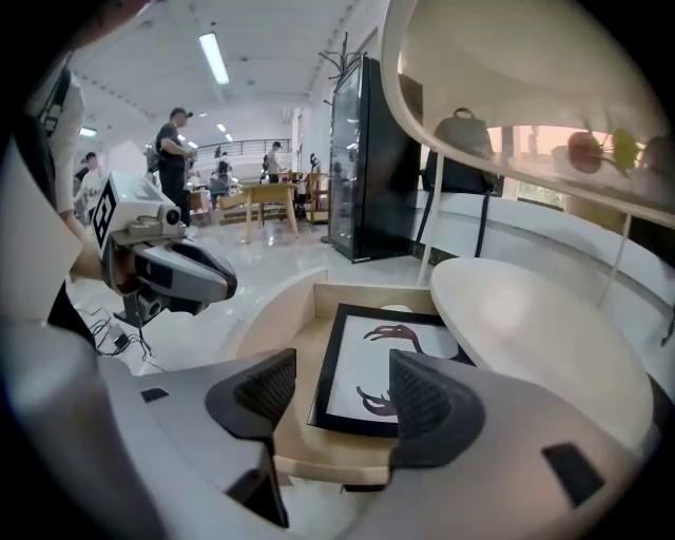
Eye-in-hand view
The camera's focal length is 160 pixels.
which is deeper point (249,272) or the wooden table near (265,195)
Looks like the wooden table near (265,195).

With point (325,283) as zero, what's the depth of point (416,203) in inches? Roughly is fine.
Around 23 inches deeper.

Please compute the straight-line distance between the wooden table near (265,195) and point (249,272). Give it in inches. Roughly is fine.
The distance is about 31 inches.

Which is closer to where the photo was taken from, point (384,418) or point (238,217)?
Closer: point (384,418)

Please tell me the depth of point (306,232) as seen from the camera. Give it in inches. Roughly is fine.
66 inches or so.

